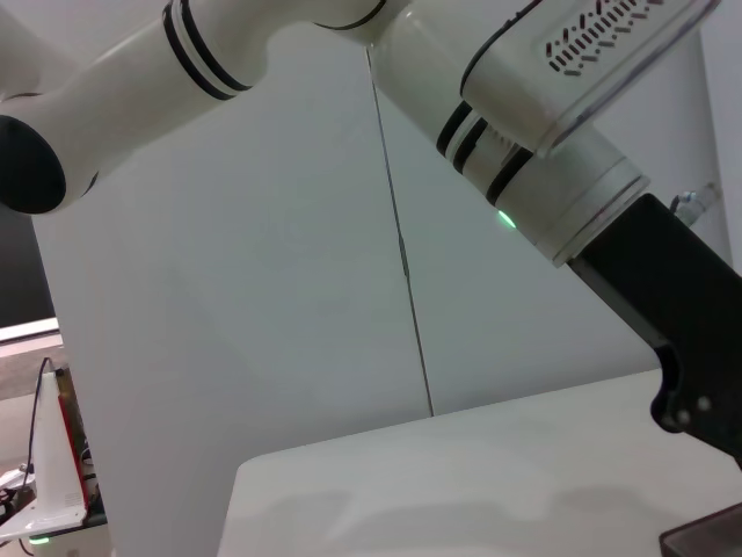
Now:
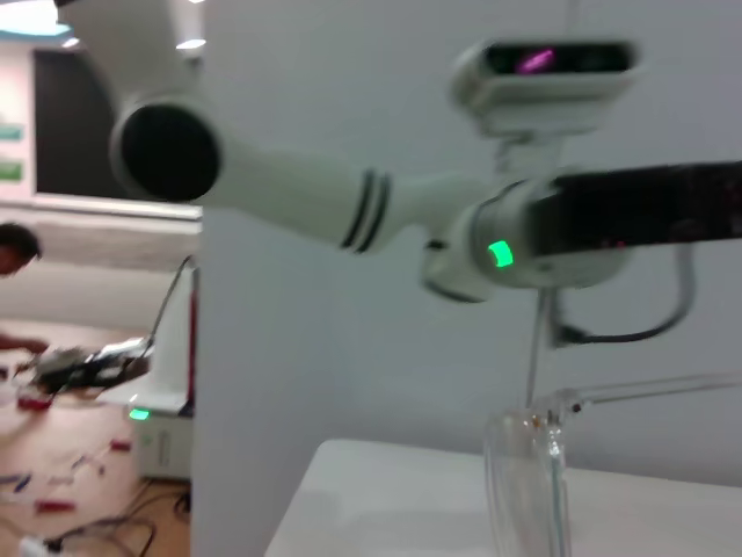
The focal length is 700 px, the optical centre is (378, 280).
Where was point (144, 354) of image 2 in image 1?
[25, 482]
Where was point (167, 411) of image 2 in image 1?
[70, 526]
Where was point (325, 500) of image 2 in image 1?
[260, 507]
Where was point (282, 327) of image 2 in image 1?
[167, 365]
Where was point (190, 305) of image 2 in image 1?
[61, 408]
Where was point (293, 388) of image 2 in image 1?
[197, 421]
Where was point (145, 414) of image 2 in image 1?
[46, 538]
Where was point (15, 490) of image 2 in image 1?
out of view
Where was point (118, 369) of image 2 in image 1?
[4, 506]
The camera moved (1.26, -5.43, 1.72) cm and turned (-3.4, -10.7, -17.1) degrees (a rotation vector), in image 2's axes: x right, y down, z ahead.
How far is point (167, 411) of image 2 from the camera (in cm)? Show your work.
In image 1: (70, 526)
Lens distortion: small
Corrected for the turn = (70, 526) rotated by (3.4, 10.7, 17.1) degrees = (171, 392)
Shift in y = 392 − 411 = -19 px
Pixels from centre = 392 − 280 = 112 px
Depth = (focal length × move down − pixels from centre × move ahead) / shift = (700 × (-5.43) − 112 × 1.72) / (-19) = (-3801 − 192.64) / (-19) = -3993.64 / (-19) = 210.2 cm
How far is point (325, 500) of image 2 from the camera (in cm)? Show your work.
In image 1: (260, 507)
Lens distortion: small
Corrected for the turn = (260, 507) rotated by (3.4, 10.7, 17.1) degrees = (338, 434)
Shift in y = 434 − 500 = -66 px
Pixels from centre = 434 − 280 = 154 px
Depth = (focal length × move down − pixels from centre × move ahead) / shift = (700 × (-5.43) − 154 × 1.72) / (-66) = (-3801 − 264.88) / (-66) = -4065.88 / (-66) = 61.6 cm
